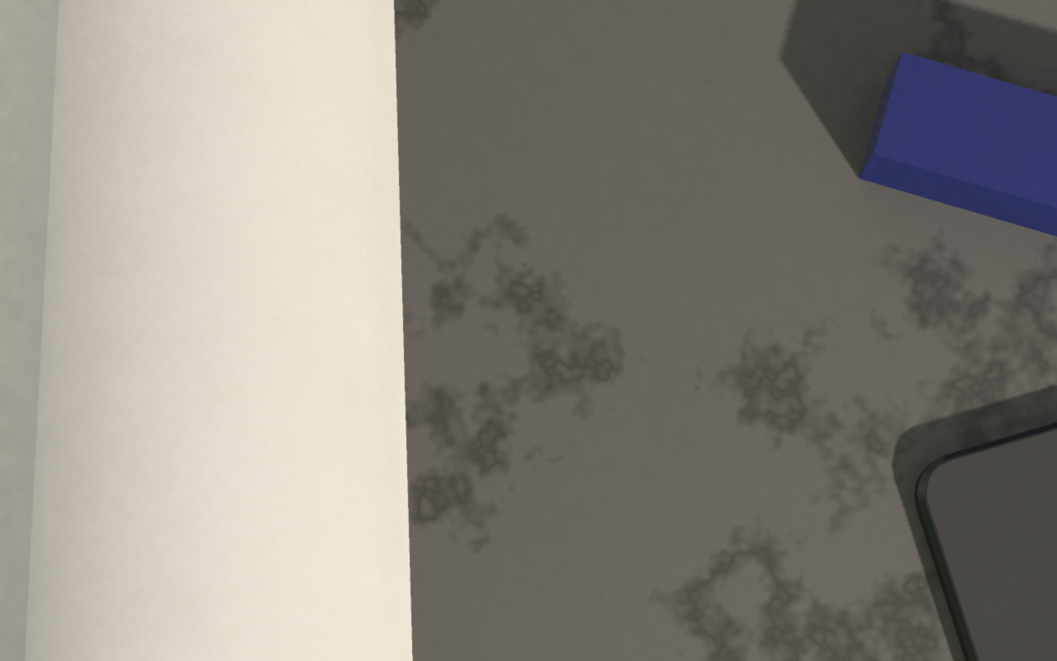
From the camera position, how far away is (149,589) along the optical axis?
28.9 cm

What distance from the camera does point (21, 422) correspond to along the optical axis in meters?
0.30

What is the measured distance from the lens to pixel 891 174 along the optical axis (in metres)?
0.60

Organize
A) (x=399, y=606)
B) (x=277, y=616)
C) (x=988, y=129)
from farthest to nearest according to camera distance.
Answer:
(x=988, y=129) > (x=399, y=606) > (x=277, y=616)

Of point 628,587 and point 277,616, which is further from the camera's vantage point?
point 628,587

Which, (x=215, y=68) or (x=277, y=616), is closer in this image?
(x=277, y=616)

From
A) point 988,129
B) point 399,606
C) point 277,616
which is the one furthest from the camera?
point 988,129

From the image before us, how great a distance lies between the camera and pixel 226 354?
30.8cm

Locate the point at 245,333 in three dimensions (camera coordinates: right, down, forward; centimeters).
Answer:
(-3.9, 0.0, 31.1)

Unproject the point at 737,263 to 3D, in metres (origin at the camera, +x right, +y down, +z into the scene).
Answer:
(0.056, -0.018, 0.603)

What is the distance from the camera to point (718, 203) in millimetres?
606

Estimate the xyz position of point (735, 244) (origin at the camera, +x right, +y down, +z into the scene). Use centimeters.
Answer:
(5.5, -2.3, 60.4)

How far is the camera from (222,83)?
32.7 cm

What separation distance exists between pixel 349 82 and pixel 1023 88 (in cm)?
29.1

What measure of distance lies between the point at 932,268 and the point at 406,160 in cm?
14.4

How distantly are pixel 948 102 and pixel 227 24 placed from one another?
0.30 metres

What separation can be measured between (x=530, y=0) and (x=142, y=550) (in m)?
0.35

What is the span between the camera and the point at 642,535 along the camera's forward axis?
23.21 inches

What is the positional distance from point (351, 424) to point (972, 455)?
0.30 metres

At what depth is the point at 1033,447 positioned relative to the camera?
0.59 meters

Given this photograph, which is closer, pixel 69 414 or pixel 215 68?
pixel 69 414

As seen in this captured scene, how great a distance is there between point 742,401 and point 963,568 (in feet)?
0.23

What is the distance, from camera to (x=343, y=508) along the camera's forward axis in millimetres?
311
